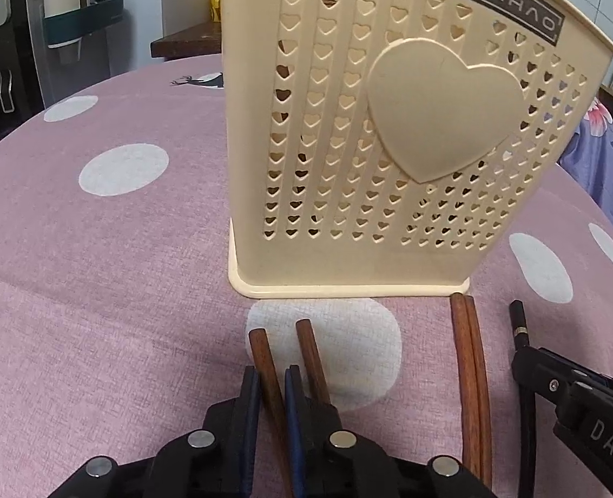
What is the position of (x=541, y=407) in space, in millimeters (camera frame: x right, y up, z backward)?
(128, -77, -128)

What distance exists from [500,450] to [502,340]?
62 mm

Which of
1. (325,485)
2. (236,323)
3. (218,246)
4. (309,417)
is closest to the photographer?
(325,485)

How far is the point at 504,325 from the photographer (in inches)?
6.34

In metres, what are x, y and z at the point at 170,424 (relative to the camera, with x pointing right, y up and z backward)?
(-0.050, -0.065, -0.103)

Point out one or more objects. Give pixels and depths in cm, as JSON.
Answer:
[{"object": "cream utensil holder", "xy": [386, 145], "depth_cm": 9.8}]

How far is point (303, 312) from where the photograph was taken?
0.15 meters

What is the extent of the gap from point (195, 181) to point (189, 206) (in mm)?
25

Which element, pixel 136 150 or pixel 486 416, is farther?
pixel 136 150

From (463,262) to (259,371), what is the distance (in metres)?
0.11

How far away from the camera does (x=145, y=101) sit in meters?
0.29

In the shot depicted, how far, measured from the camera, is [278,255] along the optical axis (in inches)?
5.29

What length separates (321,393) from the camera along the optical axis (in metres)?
0.12

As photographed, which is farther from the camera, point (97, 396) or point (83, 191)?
point (83, 191)

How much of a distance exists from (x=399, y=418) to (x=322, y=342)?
46mm

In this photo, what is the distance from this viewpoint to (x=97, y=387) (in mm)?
106

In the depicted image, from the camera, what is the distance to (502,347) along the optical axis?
5.93 inches

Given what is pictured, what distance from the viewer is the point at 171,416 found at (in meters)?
0.11
